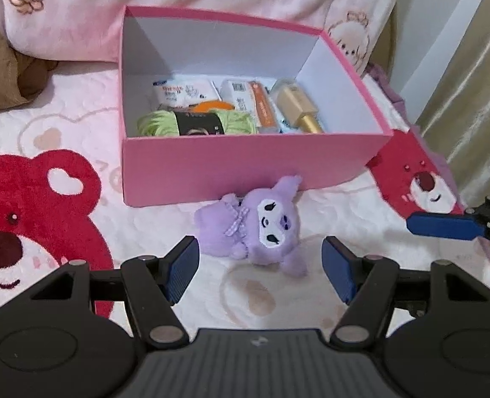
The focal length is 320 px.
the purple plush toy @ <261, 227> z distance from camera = 30.0 centimetres
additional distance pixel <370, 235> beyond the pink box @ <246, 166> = 8.2 centimetres
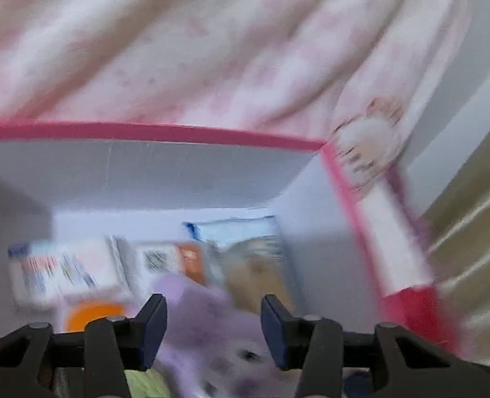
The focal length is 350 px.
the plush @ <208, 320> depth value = 19.9 centimetres
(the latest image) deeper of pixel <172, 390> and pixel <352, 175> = Pixel <352, 175>
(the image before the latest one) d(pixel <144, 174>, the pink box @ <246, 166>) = 9.3 centimetres
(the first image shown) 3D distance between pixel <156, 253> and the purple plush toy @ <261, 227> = 10.2 centimetres
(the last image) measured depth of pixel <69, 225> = 25.6 centimetres
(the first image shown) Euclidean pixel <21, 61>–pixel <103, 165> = 17.7 centimetres
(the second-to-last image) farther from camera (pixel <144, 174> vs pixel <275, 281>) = Pixel <275, 281>
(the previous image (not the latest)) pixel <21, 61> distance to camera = 28.7 centimetres
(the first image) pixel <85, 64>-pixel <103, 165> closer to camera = Pixel <103, 165>
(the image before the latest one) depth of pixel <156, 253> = 29.1 centimetres
